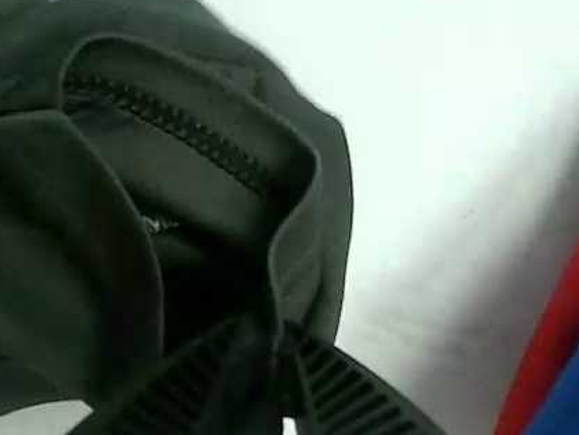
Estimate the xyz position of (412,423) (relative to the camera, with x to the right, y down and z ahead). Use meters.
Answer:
(0.019, 0.032, 0.097)

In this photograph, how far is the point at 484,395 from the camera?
17.7cm

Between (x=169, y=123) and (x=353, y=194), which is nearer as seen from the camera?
(x=169, y=123)

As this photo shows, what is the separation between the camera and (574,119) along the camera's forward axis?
19.3 centimetres

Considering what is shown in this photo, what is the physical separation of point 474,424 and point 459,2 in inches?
4.86

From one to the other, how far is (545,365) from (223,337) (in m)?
0.090

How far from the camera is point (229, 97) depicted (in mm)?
144

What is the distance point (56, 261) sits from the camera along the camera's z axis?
13.8 centimetres

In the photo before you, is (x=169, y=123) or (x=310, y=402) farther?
(x=169, y=123)

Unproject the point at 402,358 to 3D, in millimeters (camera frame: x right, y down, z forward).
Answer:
(31, 39, 174)

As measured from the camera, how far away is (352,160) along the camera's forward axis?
0.179m

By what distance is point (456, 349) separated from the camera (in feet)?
0.581

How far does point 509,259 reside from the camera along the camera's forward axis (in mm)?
184

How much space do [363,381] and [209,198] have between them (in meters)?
0.059

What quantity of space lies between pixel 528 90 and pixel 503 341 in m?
0.075

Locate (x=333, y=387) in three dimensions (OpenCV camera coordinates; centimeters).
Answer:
(0.7, 2.9, 10.6)

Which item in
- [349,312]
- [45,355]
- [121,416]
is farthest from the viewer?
[349,312]

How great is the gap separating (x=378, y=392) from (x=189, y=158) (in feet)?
0.230

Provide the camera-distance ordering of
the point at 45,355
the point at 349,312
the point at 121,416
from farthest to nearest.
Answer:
the point at 349,312 > the point at 45,355 > the point at 121,416

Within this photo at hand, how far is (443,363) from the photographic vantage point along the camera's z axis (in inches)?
6.93

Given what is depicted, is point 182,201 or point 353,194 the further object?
point 353,194

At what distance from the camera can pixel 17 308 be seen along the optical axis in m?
0.136

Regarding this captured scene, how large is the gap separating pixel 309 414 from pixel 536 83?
5.41 inches
